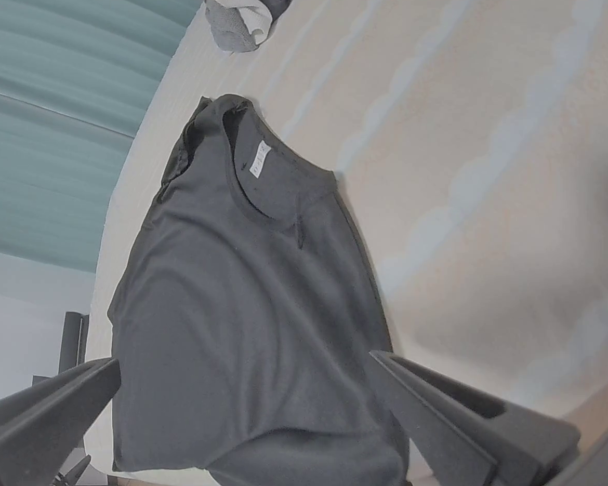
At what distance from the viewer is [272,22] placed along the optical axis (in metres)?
0.29

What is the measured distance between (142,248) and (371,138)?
1.507 feet

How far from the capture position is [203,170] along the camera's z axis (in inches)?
12.52

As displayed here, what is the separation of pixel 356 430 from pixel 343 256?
3.47 inches

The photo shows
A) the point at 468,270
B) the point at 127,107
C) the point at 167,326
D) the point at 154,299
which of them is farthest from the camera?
the point at 127,107

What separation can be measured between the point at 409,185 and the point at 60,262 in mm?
2916

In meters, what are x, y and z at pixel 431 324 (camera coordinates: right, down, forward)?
(0.058, 0.036, 0.118)

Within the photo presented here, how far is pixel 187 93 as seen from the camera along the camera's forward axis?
20.47 inches

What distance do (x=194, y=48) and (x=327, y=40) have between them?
677 mm

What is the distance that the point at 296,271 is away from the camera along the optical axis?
0.587 feet

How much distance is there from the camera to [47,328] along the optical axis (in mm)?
1637

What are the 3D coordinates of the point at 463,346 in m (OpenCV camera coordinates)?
(0.069, 0.043, 0.107)

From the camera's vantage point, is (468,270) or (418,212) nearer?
(468,270)

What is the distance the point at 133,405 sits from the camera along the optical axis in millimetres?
343

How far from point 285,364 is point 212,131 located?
290 mm

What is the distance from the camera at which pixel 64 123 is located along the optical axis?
1139mm

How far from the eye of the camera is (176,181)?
372 mm

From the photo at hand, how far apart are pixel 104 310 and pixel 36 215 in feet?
5.56

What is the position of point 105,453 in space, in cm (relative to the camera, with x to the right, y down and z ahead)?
(-44.2, 53.2, 44.1)

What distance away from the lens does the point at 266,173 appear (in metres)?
0.23

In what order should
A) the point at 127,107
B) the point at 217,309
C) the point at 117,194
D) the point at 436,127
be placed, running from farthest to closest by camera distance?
the point at 127,107
the point at 117,194
the point at 217,309
the point at 436,127

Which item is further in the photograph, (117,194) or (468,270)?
(117,194)

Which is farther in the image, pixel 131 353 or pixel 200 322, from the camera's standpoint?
pixel 131 353
